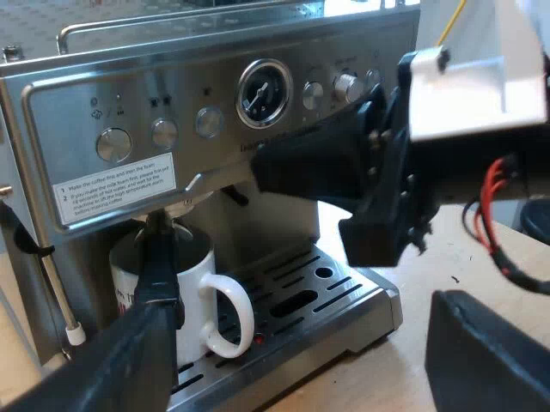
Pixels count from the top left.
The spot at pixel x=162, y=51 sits 28.1 cm from the camera.
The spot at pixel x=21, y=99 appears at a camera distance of 24.4 cm.
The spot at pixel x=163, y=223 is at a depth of 35.2 cm.
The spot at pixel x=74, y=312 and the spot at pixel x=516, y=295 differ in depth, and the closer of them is the spot at pixel x=74, y=312.
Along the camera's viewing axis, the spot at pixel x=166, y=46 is 28.2 cm out.
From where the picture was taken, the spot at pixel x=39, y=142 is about 25.7 cm away.
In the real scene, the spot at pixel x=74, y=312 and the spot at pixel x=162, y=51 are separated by 23.8 cm, point to point.
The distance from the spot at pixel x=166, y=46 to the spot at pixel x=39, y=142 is 8.3 cm.
